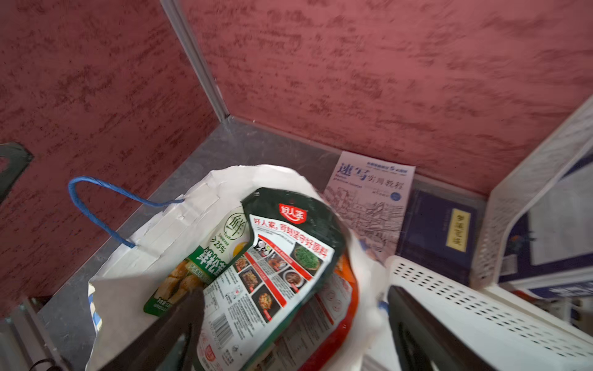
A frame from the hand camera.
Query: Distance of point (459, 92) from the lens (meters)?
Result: 0.382
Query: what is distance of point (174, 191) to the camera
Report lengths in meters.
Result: 0.638
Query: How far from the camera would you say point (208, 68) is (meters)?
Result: 0.703
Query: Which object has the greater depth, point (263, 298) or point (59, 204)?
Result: point (59, 204)
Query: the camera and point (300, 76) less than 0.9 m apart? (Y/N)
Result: Y
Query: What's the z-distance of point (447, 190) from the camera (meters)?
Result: 0.514
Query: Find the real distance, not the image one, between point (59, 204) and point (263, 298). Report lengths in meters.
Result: 0.592
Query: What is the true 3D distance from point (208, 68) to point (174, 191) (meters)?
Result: 0.397
